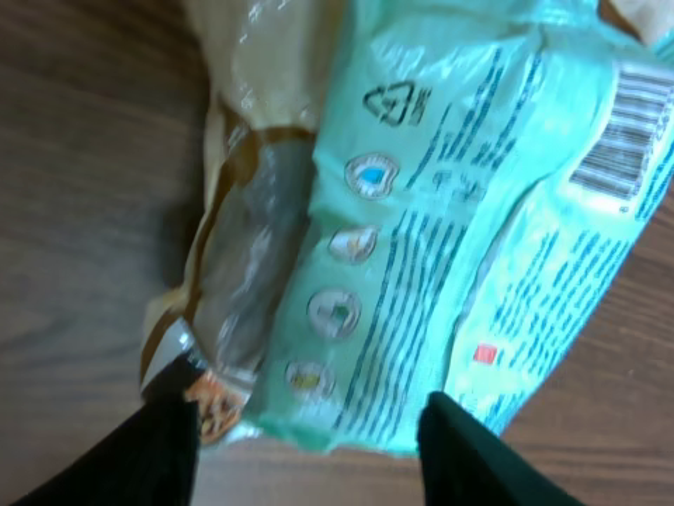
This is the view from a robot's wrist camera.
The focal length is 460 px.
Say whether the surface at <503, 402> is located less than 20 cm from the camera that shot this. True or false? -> True.
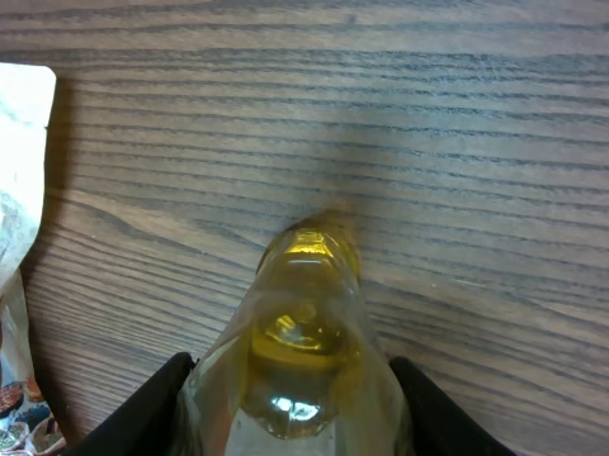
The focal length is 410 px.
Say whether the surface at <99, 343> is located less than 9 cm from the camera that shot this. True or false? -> False.
